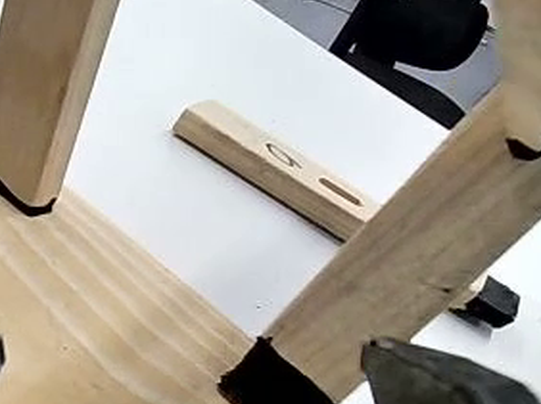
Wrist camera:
<question>Determine the distance from the spot at <261, 138> to the loose wooden bar seen at <275, 167>. In meters, please.</question>
<answer>0.035</answer>
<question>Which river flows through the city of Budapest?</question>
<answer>The Danube</answer>
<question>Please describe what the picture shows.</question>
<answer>The picture shows pieces of pale wood with some blackened ends, including a bar with a slot in it, on and above a white surface, with a dark object in the background.</answer>
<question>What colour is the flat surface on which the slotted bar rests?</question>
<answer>The surface is white.</answer>
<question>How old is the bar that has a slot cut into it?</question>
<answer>The age of the bar cannot be determined from the photo.</answer>
<question>Which is nearer in depth, the spot at <43, 188> or the spot at <261, 138>?</question>
<answer>spot at <43, 188></answer>
<question>Tell me how far into the scene the loose wooden bar seen at <275, 167> sits, measured from the camera. In meters, please.</question>
<answer>0.377</answer>
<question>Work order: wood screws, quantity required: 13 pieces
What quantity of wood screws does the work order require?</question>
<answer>13 pieces</answer>
